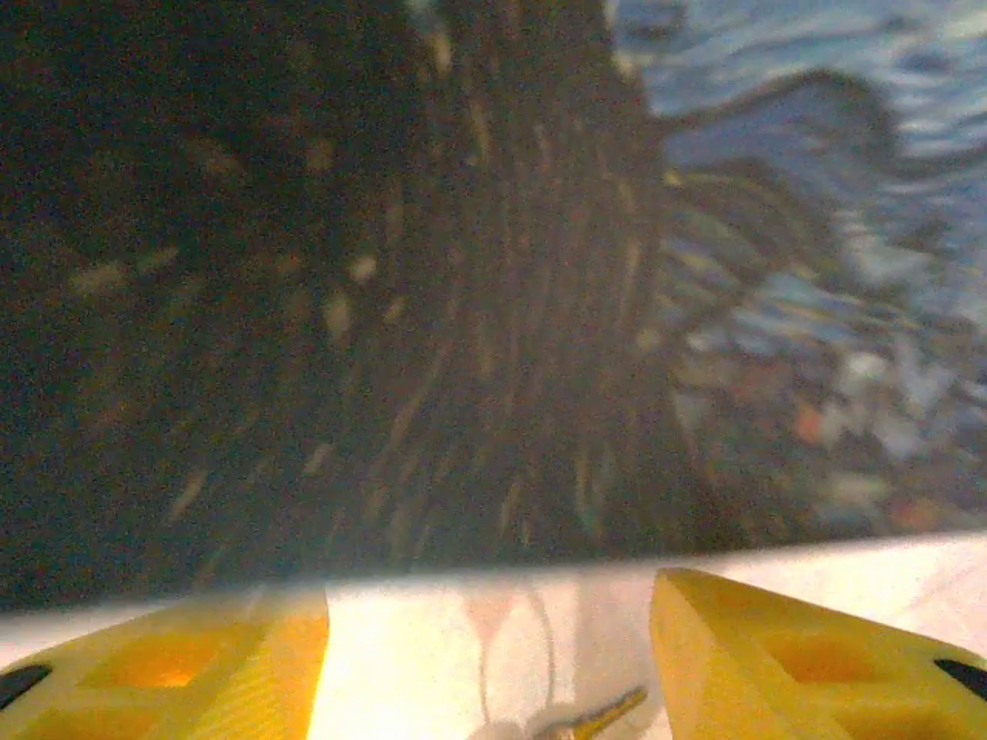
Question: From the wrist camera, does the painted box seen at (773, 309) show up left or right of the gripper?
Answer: right

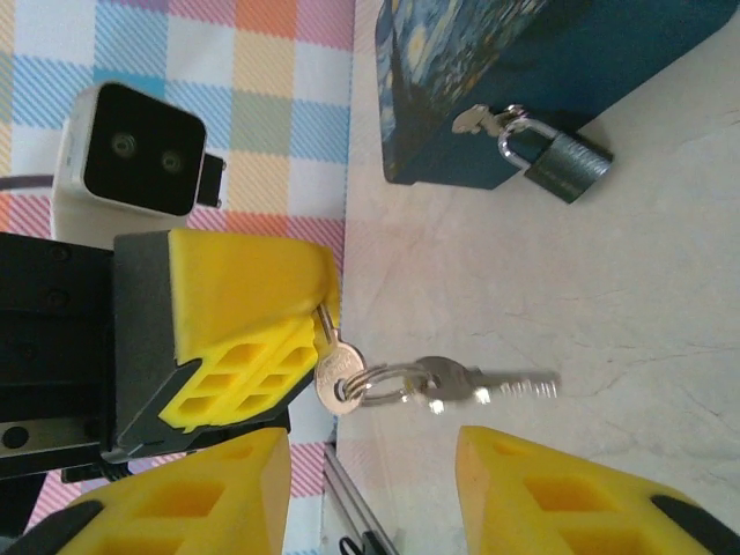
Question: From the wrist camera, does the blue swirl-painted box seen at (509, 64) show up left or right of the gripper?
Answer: right

